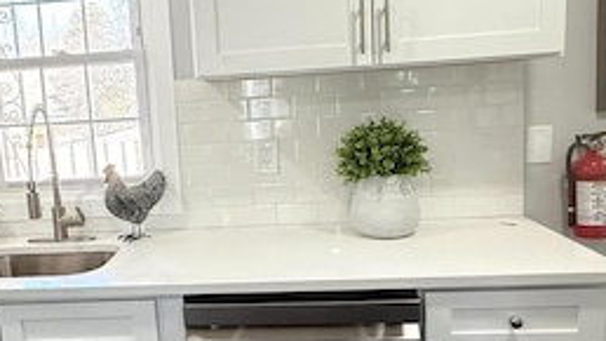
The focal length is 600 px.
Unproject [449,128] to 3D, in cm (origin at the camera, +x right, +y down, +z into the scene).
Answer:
(49, -14, 222)

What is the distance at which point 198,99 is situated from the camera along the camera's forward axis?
2164mm

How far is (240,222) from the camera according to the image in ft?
7.29

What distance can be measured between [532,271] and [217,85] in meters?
1.19

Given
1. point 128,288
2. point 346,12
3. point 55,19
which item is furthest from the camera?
point 55,19

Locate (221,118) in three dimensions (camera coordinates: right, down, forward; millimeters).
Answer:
(-310, -185, 2179)

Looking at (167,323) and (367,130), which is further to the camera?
(367,130)

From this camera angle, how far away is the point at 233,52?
1832 mm

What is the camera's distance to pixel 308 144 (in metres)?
2.21

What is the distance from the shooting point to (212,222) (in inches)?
87.2

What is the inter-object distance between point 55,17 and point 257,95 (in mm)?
816

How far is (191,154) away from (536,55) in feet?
3.78

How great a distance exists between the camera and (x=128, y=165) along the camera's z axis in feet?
7.31

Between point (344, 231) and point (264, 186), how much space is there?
34 cm

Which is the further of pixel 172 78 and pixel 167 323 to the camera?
pixel 172 78

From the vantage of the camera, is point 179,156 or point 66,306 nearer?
point 66,306

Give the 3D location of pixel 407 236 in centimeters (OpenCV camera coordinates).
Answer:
(32, 21, 200)

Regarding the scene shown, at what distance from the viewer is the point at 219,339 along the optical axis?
1555 mm

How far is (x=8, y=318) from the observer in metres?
1.55

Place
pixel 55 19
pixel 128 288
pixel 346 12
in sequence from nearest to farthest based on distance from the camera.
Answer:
pixel 128 288
pixel 346 12
pixel 55 19

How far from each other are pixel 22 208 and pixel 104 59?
25.5 inches

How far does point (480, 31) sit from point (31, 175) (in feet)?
5.33

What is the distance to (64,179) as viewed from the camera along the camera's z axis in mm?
2213
